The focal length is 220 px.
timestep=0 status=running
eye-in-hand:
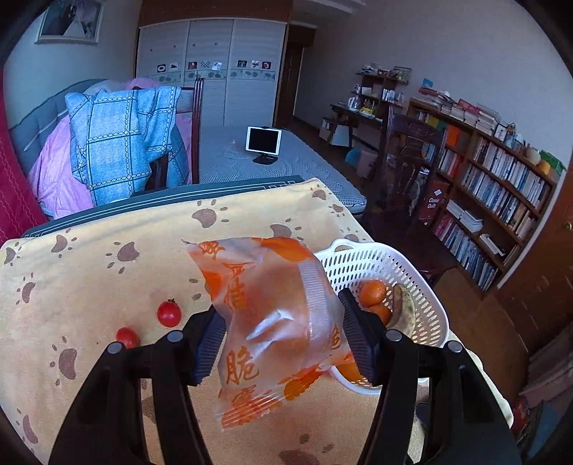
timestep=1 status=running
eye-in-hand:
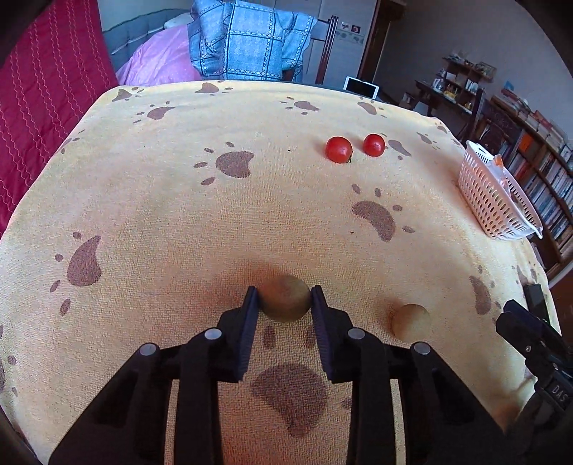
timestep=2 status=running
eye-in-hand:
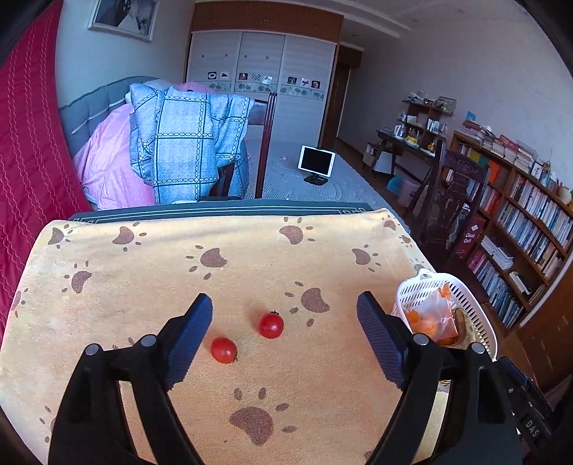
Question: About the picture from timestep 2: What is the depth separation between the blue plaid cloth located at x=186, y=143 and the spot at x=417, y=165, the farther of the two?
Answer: Approximately 199.4 centimetres.

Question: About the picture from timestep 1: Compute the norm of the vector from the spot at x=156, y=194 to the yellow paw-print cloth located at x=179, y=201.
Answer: Approximately 2.4 centimetres.

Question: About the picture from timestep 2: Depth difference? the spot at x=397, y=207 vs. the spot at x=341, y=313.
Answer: Roughly 209.2 centimetres farther from the camera.

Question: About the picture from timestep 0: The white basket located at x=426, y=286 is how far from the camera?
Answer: About 22.7 centimetres from the camera.

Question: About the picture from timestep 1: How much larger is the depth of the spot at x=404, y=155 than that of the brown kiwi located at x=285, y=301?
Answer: Around 16.7 centimetres, I think.

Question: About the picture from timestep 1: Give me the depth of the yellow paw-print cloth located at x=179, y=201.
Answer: Maybe 16.2 centimetres.

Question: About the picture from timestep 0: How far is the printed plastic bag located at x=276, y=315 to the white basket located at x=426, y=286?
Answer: Looks like 23.3 centimetres.

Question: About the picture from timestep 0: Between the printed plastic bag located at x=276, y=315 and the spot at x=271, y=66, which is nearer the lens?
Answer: The nearer one is the printed plastic bag located at x=276, y=315.

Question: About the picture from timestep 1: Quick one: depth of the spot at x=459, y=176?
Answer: 24.7 centimetres.

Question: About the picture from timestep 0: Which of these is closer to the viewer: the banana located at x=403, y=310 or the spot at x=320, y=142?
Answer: The banana located at x=403, y=310 is the nearer one.

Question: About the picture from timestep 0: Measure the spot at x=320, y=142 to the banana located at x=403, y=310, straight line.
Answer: That's roughly 360.9 centimetres.

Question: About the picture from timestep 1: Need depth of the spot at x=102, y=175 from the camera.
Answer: About 16.1 centimetres.

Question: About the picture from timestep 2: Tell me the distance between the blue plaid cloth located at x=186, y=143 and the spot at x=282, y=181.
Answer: About 94.1 centimetres, straight-line.

